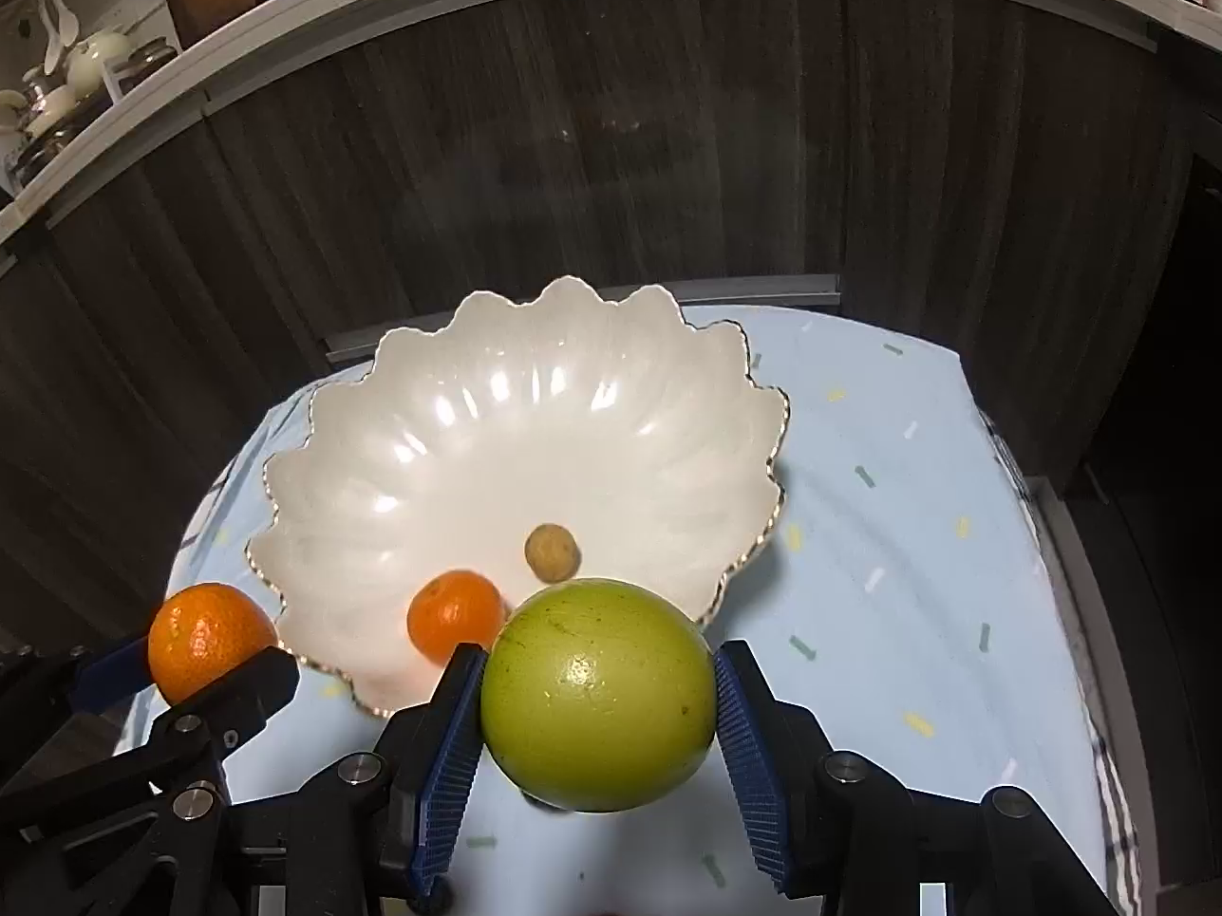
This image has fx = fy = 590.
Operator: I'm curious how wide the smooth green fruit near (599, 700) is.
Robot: 4.2 centimeters
